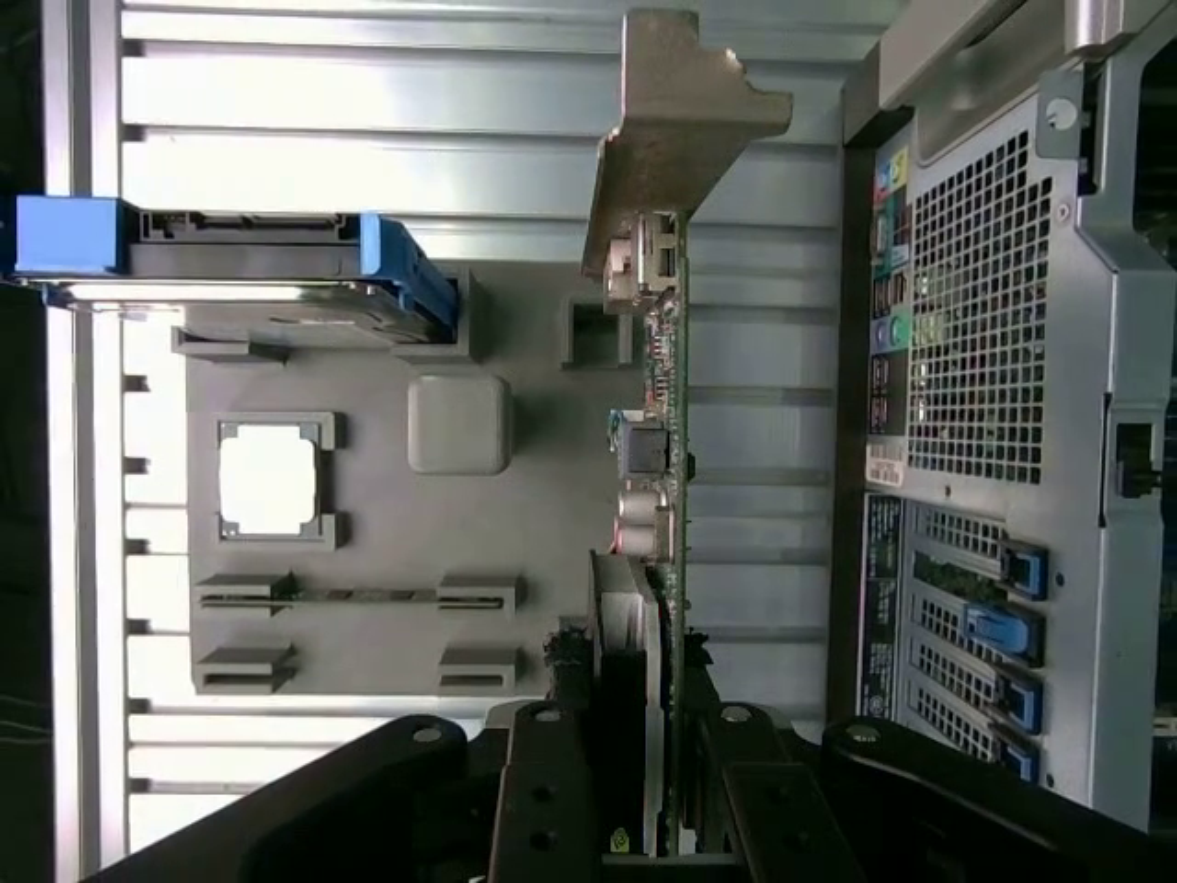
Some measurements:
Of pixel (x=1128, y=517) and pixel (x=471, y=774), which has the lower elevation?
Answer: pixel (x=1128, y=517)
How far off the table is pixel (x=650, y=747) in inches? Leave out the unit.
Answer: 9.2
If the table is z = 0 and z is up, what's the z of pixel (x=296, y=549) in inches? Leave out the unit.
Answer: 0.8
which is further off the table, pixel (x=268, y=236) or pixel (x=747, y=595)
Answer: pixel (x=268, y=236)
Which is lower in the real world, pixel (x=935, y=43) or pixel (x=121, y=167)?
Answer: pixel (x=121, y=167)
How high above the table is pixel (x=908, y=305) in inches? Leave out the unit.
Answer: 2.0
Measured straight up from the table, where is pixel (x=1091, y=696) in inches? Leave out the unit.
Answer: 6.5
